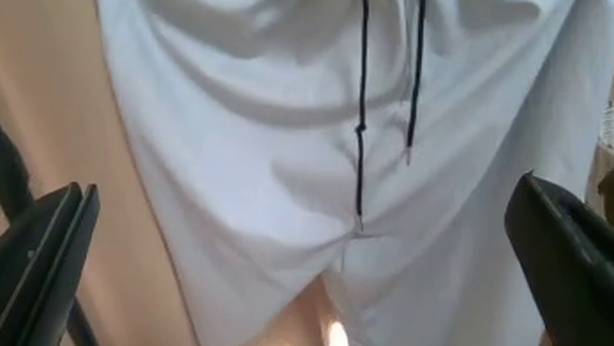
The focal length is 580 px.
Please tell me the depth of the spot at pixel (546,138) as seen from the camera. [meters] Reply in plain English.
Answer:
From the viewpoint of this photo, the spot at pixel (546,138) is 0.452 m away.
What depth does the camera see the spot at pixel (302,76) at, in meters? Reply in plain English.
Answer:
Measured from the camera, the spot at pixel (302,76) is 0.471 m away.
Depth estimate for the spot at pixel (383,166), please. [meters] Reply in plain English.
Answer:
The distance from the camera to the spot at pixel (383,166) is 0.469 m.
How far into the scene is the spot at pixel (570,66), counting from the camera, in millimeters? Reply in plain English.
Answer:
The distance from the camera to the spot at pixel (570,66) is 410 mm.
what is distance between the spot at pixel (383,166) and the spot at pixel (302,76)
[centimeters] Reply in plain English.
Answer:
Between the spot at pixel (383,166) and the spot at pixel (302,76), the distance is 9.7 cm.
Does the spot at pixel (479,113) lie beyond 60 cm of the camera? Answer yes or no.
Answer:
No.
